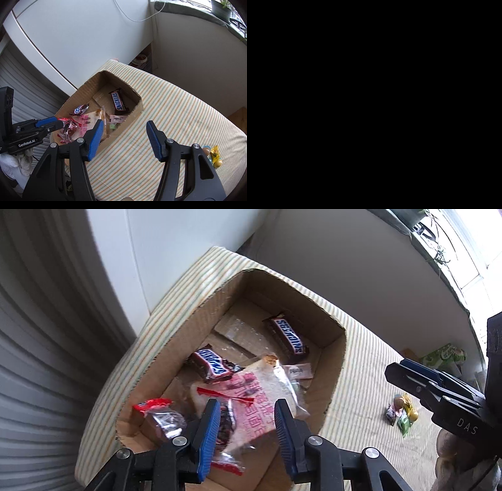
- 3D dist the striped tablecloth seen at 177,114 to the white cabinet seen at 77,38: 38.6 centimeters
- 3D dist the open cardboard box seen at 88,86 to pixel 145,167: 28.0 centimeters
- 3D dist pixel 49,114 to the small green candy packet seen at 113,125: 43.1 centimeters
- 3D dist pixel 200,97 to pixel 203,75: 26.4 centimeters
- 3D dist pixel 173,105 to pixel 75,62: 34.7 centimeters
